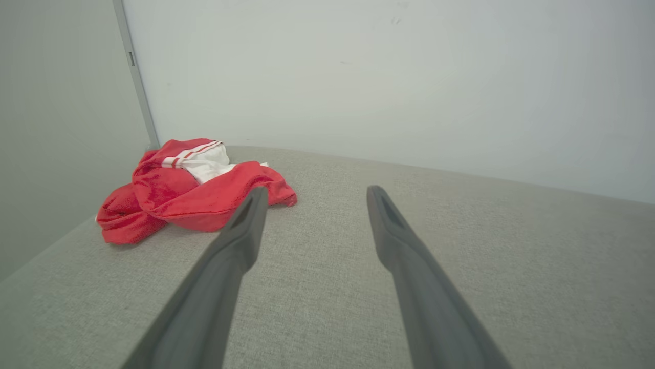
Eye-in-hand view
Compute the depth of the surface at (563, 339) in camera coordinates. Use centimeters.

Somewhere near 19.4 cm.

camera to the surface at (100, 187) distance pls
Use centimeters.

Close to 66.1 cm.

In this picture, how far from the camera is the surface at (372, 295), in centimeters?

The depth is 22.6 cm.

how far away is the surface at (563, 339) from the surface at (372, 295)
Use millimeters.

Just about 162 mm.

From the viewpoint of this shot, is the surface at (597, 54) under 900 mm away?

Yes.

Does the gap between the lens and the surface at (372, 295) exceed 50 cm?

No.

